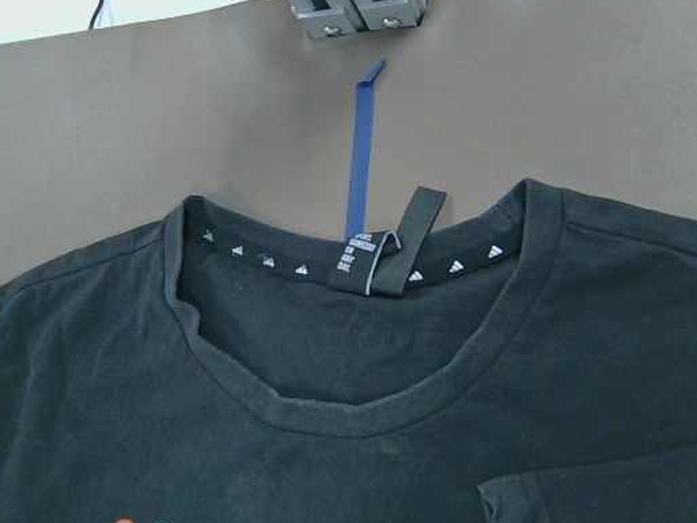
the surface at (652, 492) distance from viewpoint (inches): 9.8
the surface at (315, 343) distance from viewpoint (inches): 12.2
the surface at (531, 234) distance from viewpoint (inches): 10.9
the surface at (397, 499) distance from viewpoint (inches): 11.1
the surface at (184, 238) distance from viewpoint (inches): 13.7
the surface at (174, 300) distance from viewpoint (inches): 13.1
